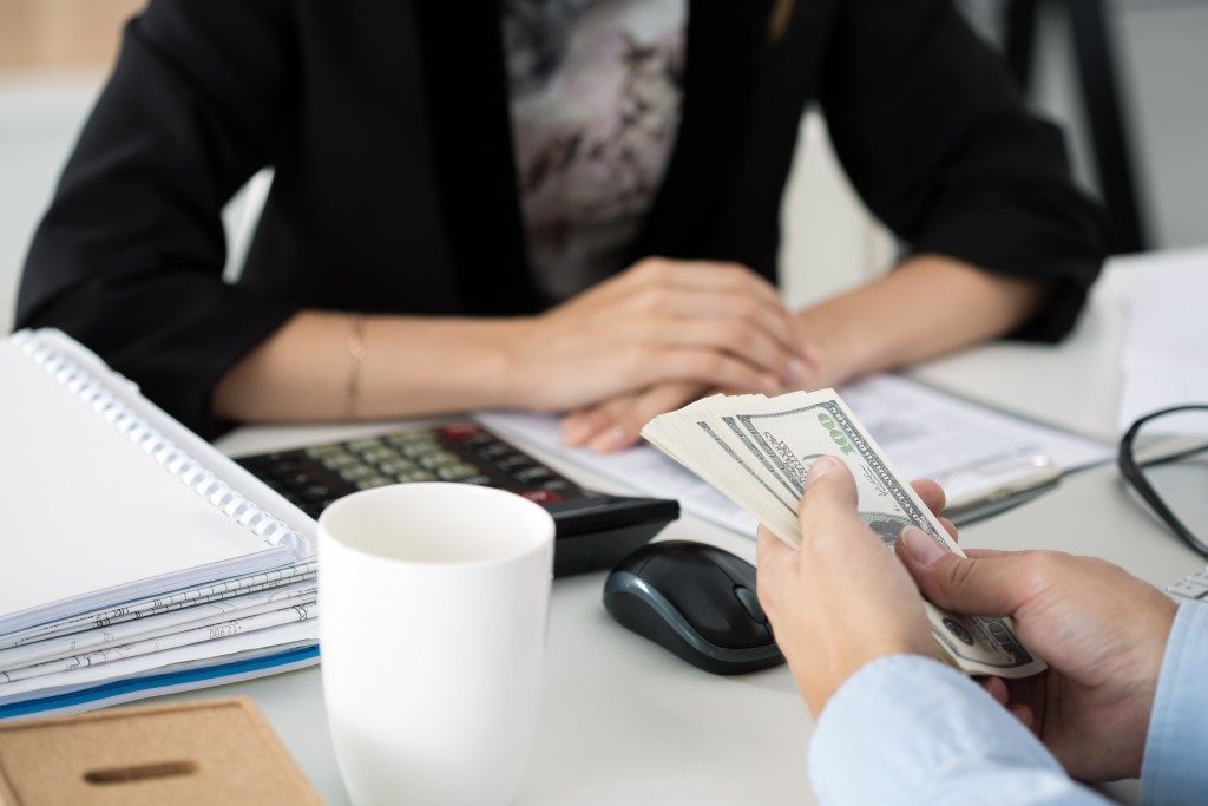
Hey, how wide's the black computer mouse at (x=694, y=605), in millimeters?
Around 48 mm.
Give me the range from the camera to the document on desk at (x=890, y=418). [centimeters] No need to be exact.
Around 117 cm.
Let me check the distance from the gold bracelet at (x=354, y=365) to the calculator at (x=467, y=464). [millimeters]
Around 146 mm.
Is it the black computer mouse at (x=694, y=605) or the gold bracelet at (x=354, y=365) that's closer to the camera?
The black computer mouse.
